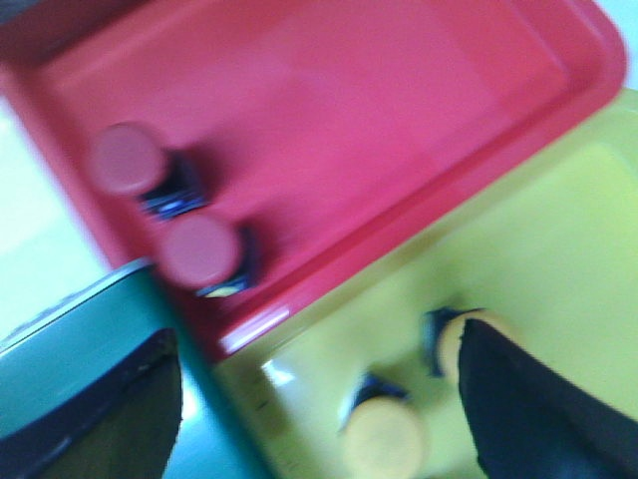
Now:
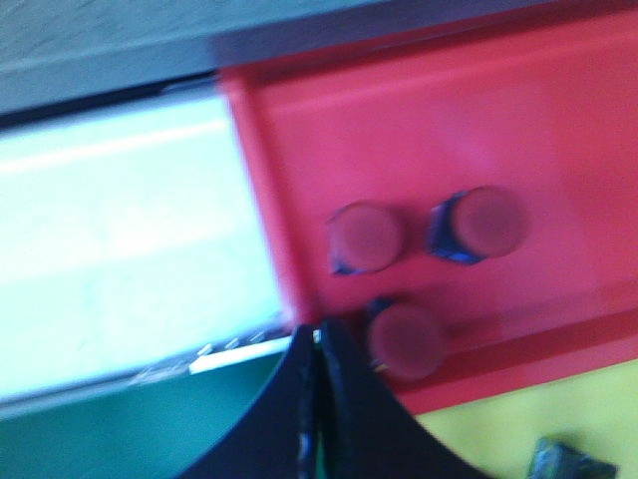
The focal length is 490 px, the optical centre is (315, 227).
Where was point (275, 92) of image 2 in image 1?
[57, 66]
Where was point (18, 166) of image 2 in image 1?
out of view
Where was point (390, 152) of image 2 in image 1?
[186, 86]
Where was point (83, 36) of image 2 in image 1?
out of view
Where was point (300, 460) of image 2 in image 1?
on the gripper
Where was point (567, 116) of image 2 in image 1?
out of view
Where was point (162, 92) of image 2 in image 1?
out of view
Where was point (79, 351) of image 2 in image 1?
out of view
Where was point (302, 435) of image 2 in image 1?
on the gripper
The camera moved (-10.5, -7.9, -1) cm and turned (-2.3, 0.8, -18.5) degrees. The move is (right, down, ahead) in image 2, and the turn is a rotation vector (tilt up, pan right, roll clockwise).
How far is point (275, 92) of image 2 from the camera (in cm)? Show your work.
Match in image 1: (57, 66)
Lens distortion: small
Without the rotation = (57, 66) rotated by (2.3, -0.8, 18.5) degrees = (113, -34)
Disparity in x = 113 - 275 = -162 px
Pixels from centre = 113 - 315 = -202 px
Depth = (focal length * move right - pixels from centre * move ahead) / disparity = (490 * (-10.5) - (-202) * (-1)) / (-162) = (-5145 - 202) / (-162) = -5347 / (-162) = 33.0 cm
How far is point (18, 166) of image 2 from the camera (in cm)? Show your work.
Match in image 1: out of view, so can't triangulate
Depth by eye ≈ 32.9 cm
